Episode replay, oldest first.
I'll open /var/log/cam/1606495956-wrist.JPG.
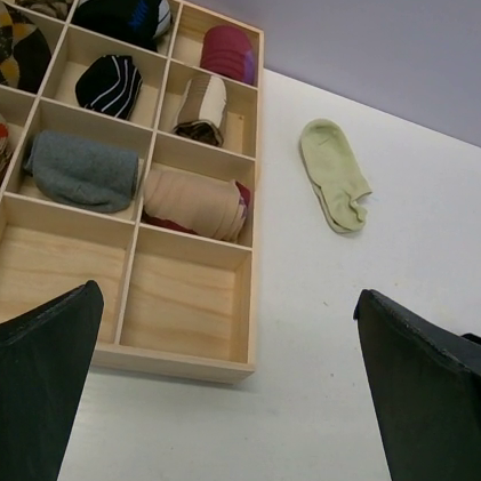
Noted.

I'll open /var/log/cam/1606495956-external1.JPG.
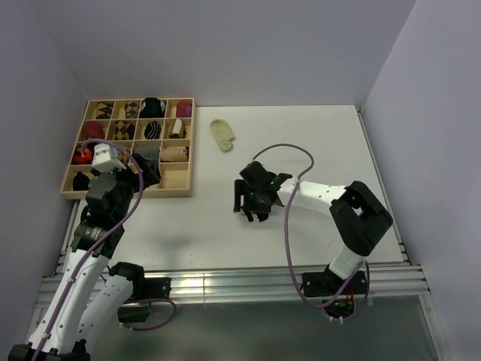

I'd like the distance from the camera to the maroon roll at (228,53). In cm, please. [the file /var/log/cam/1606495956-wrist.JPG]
52.7 cm
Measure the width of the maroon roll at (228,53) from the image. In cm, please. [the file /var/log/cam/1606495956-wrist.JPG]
6.8 cm
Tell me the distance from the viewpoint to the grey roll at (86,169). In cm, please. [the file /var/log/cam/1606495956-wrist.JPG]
40.6 cm
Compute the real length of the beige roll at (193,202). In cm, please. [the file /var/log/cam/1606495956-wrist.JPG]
9.8 cm
